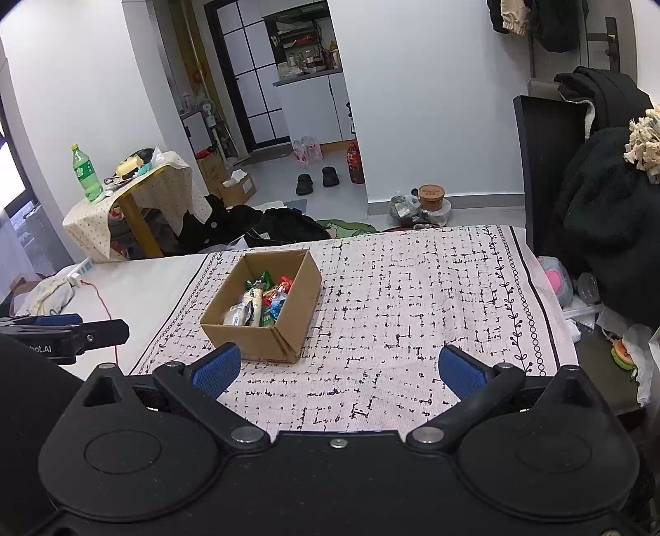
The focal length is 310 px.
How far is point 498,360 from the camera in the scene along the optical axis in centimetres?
38.8

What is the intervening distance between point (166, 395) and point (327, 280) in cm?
54.7

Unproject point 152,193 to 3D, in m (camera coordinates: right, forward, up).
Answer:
(-0.927, 1.294, 0.394)

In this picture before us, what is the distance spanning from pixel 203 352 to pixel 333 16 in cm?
140.6

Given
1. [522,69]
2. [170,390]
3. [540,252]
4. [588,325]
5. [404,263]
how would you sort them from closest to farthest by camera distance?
[170,390] → [588,325] → [540,252] → [404,263] → [522,69]

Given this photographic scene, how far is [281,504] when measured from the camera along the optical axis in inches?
1.51

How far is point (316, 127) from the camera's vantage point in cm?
254.1

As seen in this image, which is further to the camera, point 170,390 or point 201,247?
point 201,247

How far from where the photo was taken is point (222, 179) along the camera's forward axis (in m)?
2.192

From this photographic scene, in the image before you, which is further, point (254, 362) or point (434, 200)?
point (434, 200)

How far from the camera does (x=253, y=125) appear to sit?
307.1 centimetres

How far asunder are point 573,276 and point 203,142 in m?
3.180

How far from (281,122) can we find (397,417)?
10.789ft

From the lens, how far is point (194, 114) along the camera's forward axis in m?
2.523

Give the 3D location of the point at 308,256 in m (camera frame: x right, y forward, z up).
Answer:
(-0.055, 0.555, 0.028)

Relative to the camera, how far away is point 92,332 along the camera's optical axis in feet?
0.524

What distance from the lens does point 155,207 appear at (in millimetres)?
1350
